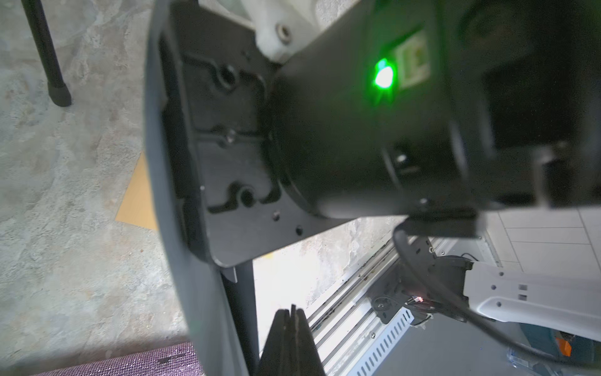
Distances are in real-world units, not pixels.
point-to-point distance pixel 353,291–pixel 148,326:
0.322 m.
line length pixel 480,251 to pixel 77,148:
0.845 m.
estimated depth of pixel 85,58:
0.267 m.
